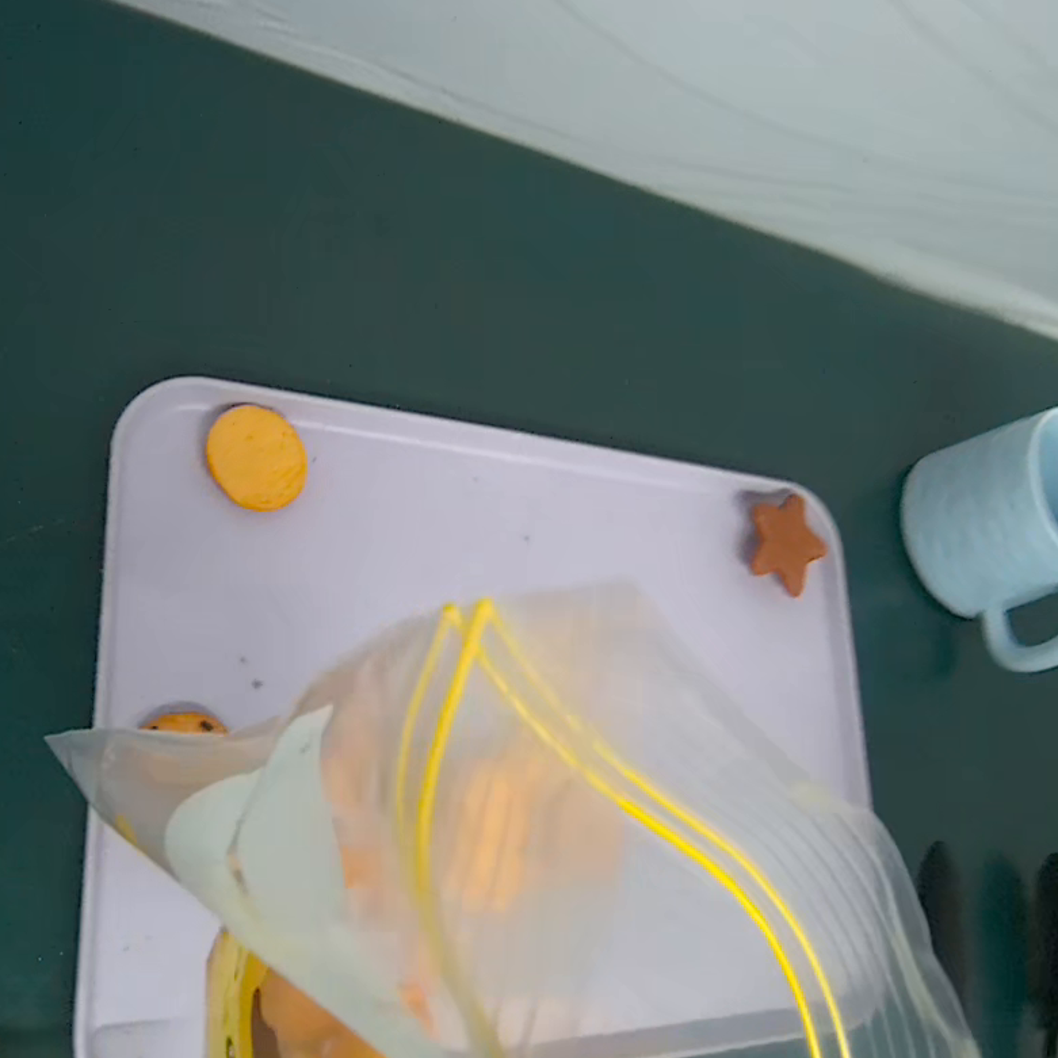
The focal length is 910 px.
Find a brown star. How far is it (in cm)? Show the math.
Position in the image: (785, 550)
Endpoints: (789, 495), (789, 594)
Span in the image = 594 - 495 = 99 px
Real span ≈ 5.0 cm
Distance from the camera = focal length * real span / span in the image = 910 * 5.0 / 99 = 46.0 cm
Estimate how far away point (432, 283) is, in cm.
44.6
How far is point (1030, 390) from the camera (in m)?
0.647
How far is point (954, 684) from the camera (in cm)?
54.6
